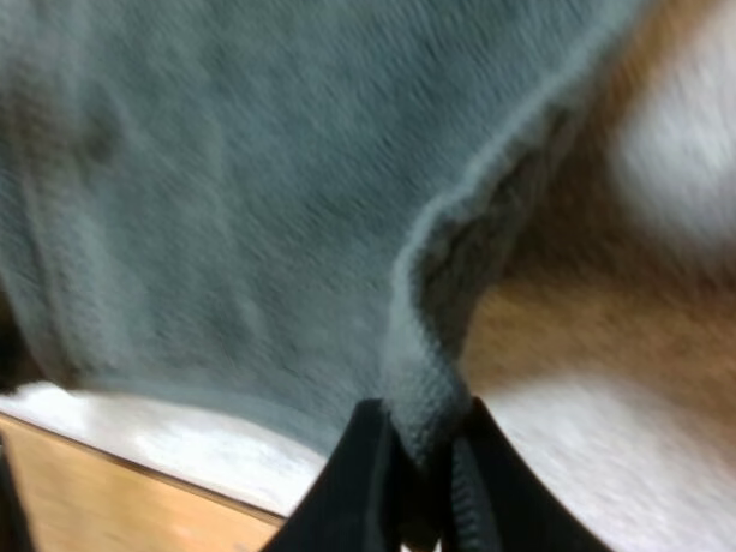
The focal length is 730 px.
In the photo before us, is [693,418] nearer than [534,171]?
No

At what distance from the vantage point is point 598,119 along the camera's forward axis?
115 mm

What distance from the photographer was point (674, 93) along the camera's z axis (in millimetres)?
125

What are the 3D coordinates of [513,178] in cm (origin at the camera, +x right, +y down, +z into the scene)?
(2.4, -1.6, 12.1)

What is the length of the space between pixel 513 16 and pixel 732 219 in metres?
0.061

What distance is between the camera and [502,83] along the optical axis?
0.396 ft

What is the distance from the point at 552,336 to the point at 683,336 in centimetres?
3.9

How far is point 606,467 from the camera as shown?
0.561ft

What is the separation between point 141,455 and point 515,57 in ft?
0.761

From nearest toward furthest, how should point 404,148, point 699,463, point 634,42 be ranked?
point 634,42 → point 404,148 → point 699,463

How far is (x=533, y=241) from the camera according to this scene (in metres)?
0.128

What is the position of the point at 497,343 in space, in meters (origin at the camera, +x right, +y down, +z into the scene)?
(0.025, 0.013, 0.138)

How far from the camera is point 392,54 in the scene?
128 mm

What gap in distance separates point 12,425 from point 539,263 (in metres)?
0.309

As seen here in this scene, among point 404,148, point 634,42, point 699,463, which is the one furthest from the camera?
point 699,463

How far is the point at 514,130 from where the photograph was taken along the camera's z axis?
4.68 inches

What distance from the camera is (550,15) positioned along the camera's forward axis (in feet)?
0.370

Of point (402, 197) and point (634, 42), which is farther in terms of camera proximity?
point (402, 197)

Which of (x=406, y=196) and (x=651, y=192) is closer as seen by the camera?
(x=651, y=192)

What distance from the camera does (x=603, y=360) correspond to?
0.535 ft

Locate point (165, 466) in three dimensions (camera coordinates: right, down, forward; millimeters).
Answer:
(-78, 73, 283)

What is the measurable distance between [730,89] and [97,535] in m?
0.313

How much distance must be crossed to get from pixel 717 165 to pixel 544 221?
0.041 m
